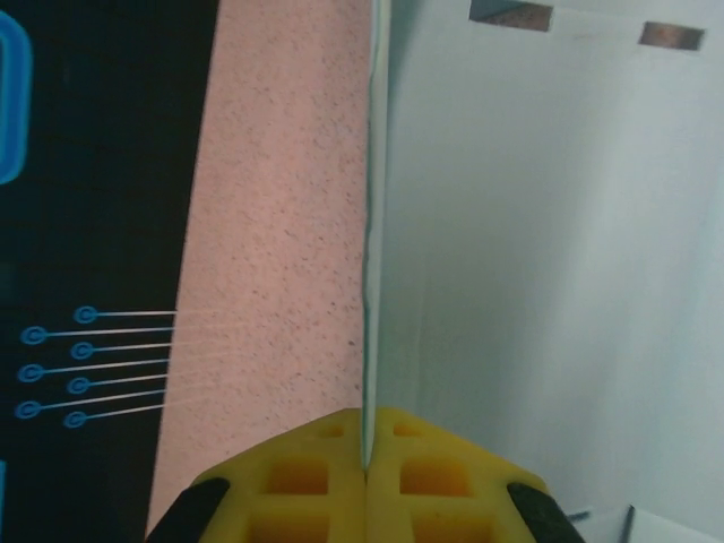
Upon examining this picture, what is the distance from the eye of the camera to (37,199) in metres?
0.369

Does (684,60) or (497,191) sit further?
(497,191)

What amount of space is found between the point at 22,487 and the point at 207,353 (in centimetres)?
22.3

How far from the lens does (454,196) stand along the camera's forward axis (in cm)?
22.5

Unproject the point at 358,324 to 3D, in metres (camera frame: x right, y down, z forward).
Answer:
(-0.002, 0.033, 0.273)

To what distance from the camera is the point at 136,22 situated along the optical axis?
0.381 meters

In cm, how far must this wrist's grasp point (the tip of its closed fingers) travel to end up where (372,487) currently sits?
2.9

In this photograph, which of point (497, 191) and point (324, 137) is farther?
point (324, 137)

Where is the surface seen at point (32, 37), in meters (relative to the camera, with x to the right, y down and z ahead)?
(-0.257, -0.181, 0.340)

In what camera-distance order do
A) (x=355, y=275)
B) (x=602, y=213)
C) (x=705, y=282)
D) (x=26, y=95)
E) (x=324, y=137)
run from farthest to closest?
(x=26, y=95)
(x=324, y=137)
(x=355, y=275)
(x=602, y=213)
(x=705, y=282)

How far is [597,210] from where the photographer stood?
180 mm

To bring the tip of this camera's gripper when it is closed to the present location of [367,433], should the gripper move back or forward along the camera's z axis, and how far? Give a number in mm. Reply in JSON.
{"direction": "back", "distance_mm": 17}

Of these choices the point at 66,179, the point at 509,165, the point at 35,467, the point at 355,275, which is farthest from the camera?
the point at 35,467

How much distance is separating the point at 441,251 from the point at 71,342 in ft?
1.235

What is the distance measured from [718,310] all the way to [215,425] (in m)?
0.383

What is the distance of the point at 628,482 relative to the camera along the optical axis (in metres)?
0.167

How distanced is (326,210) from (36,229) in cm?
26.6

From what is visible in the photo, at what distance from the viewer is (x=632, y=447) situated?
6.58 inches

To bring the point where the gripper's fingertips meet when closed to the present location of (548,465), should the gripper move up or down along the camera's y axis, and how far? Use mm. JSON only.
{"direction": "down", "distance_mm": 49}

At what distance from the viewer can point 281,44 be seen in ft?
1.127

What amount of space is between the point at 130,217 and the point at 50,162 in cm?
7.8

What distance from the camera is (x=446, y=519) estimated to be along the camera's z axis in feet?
0.189

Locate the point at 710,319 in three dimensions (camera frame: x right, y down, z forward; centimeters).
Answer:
(12.0, 1.7, 14.9)

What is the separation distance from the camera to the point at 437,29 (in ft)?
0.756

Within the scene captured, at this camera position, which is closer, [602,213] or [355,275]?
[602,213]

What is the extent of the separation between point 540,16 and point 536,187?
7.7 cm

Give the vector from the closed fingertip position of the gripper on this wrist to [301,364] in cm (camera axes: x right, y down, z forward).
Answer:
(-4.4, 3.2, 22.0)
